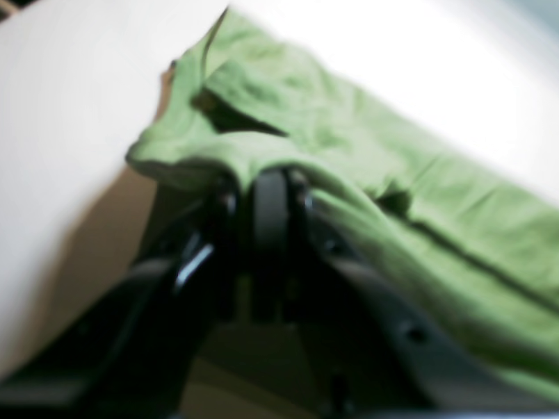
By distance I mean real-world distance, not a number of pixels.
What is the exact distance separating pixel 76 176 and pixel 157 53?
13.5 centimetres

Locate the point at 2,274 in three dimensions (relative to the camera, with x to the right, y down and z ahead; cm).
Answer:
(-16.1, 3.8, 20.7)

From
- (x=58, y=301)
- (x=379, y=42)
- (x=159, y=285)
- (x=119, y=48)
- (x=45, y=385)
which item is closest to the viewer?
(x=45, y=385)

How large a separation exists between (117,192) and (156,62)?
4.96 inches

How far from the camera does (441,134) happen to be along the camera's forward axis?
39.3 centimetres

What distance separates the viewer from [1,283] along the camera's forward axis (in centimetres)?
20.6

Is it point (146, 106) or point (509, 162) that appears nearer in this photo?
point (146, 106)

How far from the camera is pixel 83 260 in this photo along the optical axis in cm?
22.6

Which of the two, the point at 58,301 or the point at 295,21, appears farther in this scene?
the point at 295,21

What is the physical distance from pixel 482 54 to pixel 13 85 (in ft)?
1.663

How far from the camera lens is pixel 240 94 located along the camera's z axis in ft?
0.865

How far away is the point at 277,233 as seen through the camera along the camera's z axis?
9.8 centimetres

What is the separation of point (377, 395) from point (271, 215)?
0.166 feet

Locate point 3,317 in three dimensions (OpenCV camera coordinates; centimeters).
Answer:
(-15.4, 6.0, 19.9)

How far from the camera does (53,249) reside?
22.3 centimetres

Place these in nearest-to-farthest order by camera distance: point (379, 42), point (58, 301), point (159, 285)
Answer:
point (159, 285) → point (58, 301) → point (379, 42)

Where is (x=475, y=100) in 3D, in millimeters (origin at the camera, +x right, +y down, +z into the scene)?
(218, -122, 439)

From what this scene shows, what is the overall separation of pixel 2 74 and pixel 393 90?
34.5 cm

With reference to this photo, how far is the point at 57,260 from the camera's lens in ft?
0.726

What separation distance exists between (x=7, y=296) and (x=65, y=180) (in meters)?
0.080

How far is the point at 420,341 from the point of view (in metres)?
0.063

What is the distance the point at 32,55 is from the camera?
0.273 m

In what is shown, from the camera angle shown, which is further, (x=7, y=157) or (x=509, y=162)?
(x=509, y=162)
